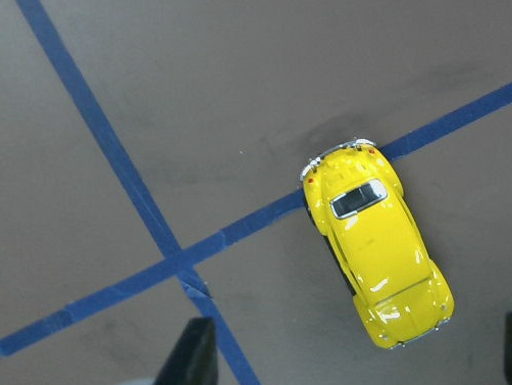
**Which edge of the image, right or left, should be trimmed inward to remove the blue tape grid located at x=183, y=258 while keeping the car located at x=355, y=204?
(A) left (B) right**
(A) left

**Which edge should a side-to-side scan start from, left or right, if the blue tape grid located at x=183, y=258 is meant to come after the car located at x=355, y=204?
(A) right (B) left**
(A) right

